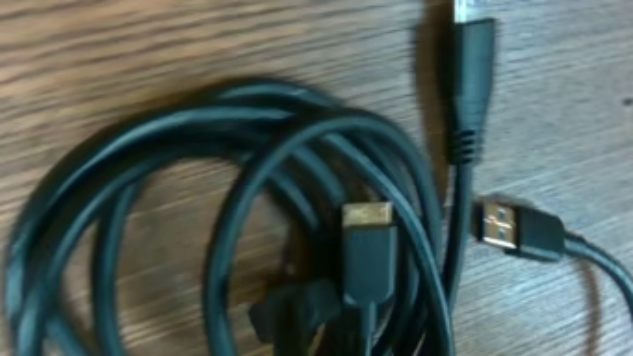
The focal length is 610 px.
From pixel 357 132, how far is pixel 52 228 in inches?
2.82

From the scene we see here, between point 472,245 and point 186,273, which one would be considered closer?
point 186,273

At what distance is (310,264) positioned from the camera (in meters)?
0.160

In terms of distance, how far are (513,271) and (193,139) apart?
11.8 cm

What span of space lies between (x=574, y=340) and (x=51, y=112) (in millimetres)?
194

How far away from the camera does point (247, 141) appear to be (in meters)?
0.138

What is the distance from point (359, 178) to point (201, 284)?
0.048 meters

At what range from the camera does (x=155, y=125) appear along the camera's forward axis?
0.128m

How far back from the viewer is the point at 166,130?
0.427 feet

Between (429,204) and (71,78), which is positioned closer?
(71,78)

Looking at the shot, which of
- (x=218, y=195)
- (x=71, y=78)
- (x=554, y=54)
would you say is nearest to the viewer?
(x=71, y=78)

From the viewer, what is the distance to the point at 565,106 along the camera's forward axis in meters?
0.186

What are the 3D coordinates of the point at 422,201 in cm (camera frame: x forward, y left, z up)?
(16.1, -2.8, -0.6)

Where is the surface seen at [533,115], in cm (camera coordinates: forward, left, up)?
(18.2, -6.4, 1.8)

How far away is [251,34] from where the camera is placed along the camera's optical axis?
13.9 cm

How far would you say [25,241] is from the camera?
0.127 metres

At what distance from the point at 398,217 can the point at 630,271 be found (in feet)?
0.395

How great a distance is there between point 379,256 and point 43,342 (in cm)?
8.3

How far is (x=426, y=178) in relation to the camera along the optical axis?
6.16 inches

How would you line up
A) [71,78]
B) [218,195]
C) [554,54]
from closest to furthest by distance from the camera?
[71,78] → [218,195] → [554,54]

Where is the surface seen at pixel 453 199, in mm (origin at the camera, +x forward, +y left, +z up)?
(172, -39, -6)

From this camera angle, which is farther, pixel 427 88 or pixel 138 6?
pixel 427 88

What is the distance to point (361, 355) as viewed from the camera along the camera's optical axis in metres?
0.153
